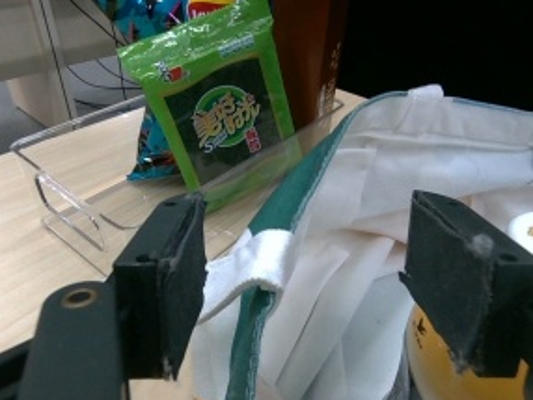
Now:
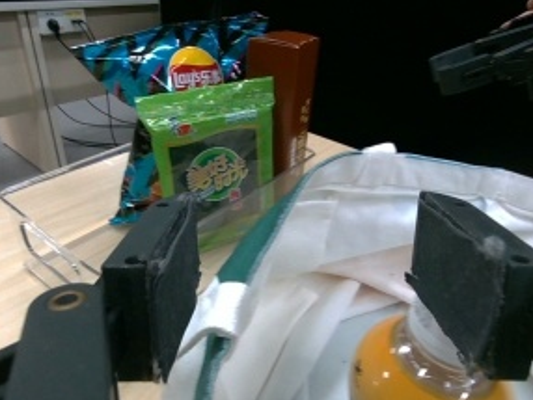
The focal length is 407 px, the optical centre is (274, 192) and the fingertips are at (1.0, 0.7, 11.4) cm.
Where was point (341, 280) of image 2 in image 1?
[375, 237]
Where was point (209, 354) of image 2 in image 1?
[249, 311]
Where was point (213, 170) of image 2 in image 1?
[220, 112]
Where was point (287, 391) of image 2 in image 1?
[321, 352]
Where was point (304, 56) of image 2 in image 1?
out of view
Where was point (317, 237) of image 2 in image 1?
[353, 189]
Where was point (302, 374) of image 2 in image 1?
[336, 335]
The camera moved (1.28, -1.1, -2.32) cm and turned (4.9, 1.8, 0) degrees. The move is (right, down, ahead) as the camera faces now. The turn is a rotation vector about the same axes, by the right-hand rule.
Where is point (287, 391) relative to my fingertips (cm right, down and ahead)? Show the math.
Same point in image 1: (321, 352)
Lens distortion: small
Without the rotation = (321, 352) rotated by (-4.9, -1.8, 0) degrees = (310, 393)
Shift in x = 310 − 287 = 23 px
Pixels from centre = 310 − 274 = 36 px
Depth = (focal length × move right − pixels from centre × move ahead) ÷ shift = (407 × 1.28 − 36 × (-2.32)) ÷ 23 = (520.96 − (-83.52)) ÷ 23 = 604.48 ÷ 23 = 26.3 cm
Right of the camera ≈ 0.9 cm
Down from the camera ≈ 13.0 cm
Offset = (right, down, depth) − fingertips = (0.9, 13.0, 26.3) − (1.0, 0.7, 11.4) = (-0.1, 12.3, 14.9) cm
Between the fingers? no
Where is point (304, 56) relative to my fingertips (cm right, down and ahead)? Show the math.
Same point in image 1: out of view, so can't triangulate
Depth ≈ 34.9 cm
Right of the camera = (x − centre x) × depth ÷ focal length = (304 − 274) × 34.9 ÷ 407 = 2.6 cm
Down from the camera = (y − centre y) × depth ÷ focal length = (56 − 192) × 34.9 ÷ 407 = -11.7 cm
Offset = (right, down, depth) − fingertips = (2.6, -11.7, 34.9) − (1.0, 0.7, 11.4) = (1.6, -12.4, 23.5) cm
Between the fingers? no
